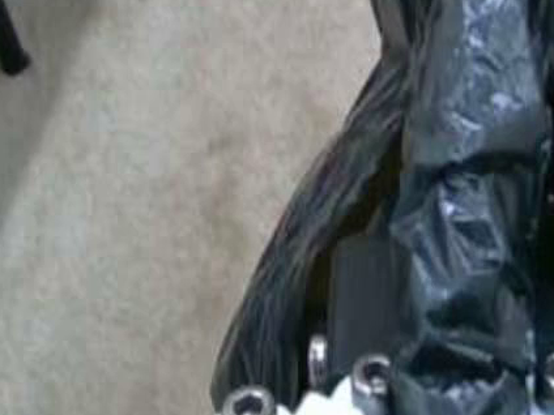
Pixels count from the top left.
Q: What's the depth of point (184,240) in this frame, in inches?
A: 24.4 inches.
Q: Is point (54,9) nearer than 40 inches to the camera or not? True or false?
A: True.
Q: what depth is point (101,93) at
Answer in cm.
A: 70.1 centimetres.
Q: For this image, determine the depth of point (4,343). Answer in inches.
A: 22.8 inches.
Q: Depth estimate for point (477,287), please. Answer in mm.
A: 90 millimetres.
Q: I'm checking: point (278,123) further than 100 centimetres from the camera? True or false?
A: False.
